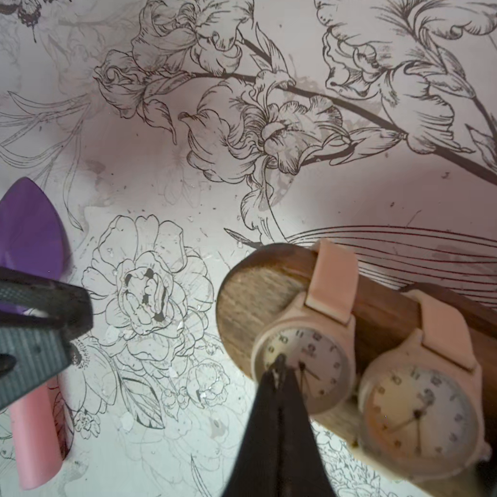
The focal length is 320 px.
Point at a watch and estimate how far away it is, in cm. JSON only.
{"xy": [420, 388], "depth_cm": 8.9}
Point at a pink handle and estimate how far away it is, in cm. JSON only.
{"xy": [37, 450], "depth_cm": 22.7}
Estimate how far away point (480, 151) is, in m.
0.169
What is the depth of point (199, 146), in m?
0.219
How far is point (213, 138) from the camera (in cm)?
21.6
